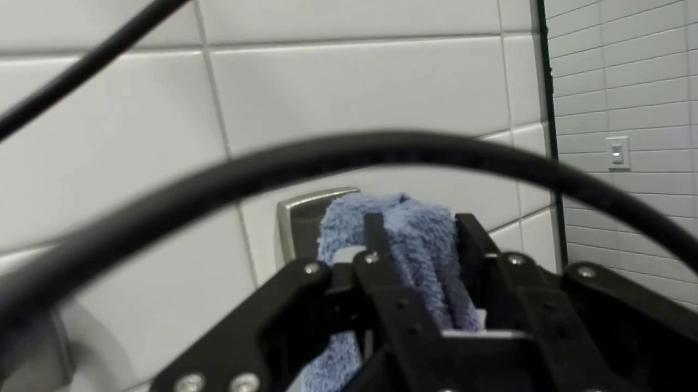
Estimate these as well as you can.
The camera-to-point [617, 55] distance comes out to 1.25 meters.
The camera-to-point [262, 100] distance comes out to 0.21 meters.
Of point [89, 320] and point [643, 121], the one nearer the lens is point [89, 320].
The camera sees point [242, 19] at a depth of 0.20 meters.
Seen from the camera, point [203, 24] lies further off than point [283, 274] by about 0.08 meters.
